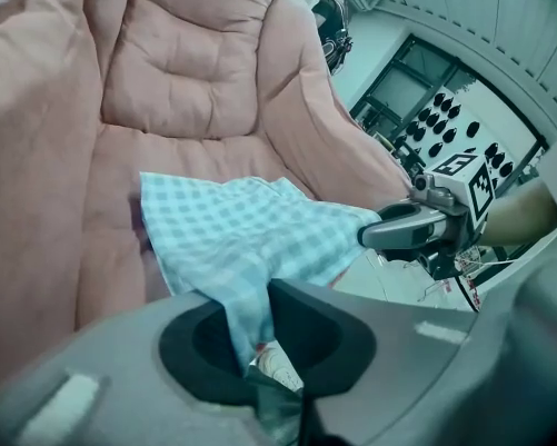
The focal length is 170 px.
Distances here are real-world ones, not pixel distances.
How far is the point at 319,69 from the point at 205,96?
277mm

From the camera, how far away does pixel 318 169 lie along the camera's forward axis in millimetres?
316

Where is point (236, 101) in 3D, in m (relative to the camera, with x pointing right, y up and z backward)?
(-0.096, 0.286, -0.325)

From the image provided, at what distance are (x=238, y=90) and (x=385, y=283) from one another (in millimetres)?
1452

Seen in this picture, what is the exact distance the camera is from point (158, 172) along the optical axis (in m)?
0.202

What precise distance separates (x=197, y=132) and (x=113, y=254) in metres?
0.300

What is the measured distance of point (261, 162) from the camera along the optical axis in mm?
339

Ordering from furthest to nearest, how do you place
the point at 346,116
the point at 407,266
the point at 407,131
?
the point at 407,131 > the point at 407,266 > the point at 346,116

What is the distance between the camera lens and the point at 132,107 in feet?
0.613

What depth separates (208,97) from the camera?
285 millimetres

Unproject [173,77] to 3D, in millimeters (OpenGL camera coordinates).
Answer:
(-210, 293, -224)

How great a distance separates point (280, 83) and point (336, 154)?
23.9cm

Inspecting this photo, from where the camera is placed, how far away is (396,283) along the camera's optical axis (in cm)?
127.1

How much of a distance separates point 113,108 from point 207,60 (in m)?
0.231

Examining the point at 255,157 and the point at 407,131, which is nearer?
the point at 255,157

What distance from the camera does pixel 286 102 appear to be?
0.336 metres

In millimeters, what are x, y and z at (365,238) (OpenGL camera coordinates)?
(89, -18, -167)

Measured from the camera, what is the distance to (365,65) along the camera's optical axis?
6.734ft

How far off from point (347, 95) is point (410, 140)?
1380mm

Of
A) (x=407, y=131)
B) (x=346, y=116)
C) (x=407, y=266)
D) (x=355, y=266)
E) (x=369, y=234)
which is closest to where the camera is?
(x=369, y=234)

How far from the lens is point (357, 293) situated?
92.1 centimetres

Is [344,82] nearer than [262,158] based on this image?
No
